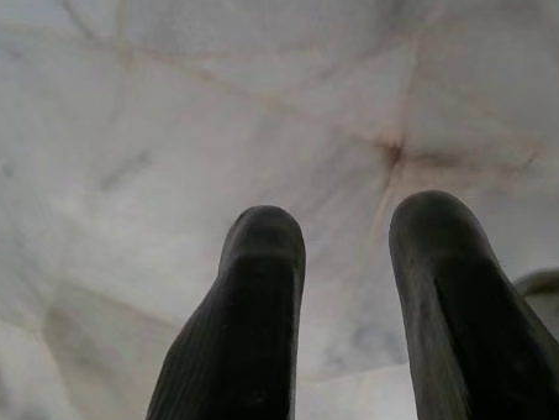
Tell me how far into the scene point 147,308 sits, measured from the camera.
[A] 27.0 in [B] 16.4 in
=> A
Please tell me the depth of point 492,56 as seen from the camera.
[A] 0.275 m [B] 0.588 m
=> B
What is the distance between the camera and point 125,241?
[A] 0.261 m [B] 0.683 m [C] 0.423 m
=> B
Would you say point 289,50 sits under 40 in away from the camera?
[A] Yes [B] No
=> A
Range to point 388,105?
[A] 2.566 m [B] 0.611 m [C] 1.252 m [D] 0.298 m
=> B
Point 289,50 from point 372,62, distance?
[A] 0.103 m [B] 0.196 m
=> A
